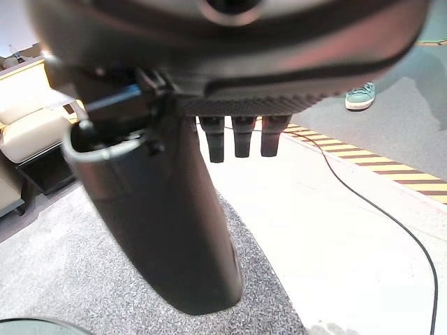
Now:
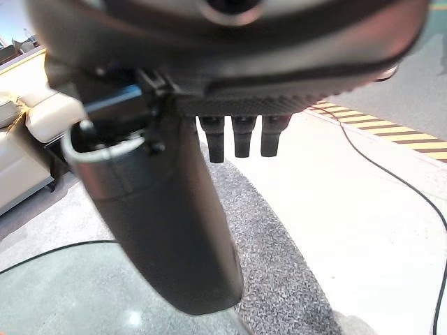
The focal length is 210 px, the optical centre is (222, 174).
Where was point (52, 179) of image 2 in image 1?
[22, 202]
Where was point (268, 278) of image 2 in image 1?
[251, 323]
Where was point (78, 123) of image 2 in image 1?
on the gripper
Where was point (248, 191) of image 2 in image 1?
[232, 220]
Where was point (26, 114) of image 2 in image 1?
[1, 131]
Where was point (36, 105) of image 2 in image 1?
[13, 122]
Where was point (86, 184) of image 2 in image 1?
on the gripper
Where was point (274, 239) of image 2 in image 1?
[257, 275]
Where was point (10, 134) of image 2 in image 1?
out of view
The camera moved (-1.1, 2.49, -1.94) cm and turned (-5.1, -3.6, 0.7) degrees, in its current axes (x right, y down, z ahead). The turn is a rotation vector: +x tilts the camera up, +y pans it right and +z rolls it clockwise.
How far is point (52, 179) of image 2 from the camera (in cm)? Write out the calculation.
Match in image 1: (22, 202)
Lens distortion: small
With the camera's turn undone = (22, 202) rotated by (5.1, 3.6, -0.7) degrees = (47, 184)
Shift in x = 47 - 52 = -5 px, too small to triangulate
Depth ≈ 113.2 cm
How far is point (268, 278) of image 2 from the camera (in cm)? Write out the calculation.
Match in image 1: (251, 323)
Lens distortion: small
With the camera's turn undone = (251, 323) rotated by (5.1, 3.6, -0.7) degrees = (264, 297)
Shift in y = 297 - 278 = 19 px
Pixels from centre = 297 - 174 = 123 px
Depth = (focal length × move down - pixels from centre × move ahead) / shift = (210 × 2.49 - 123 × (-1.94)) / 19 = (522.9 - (-238.62)) / 19 = 761.52 / 19 = 40.1 cm
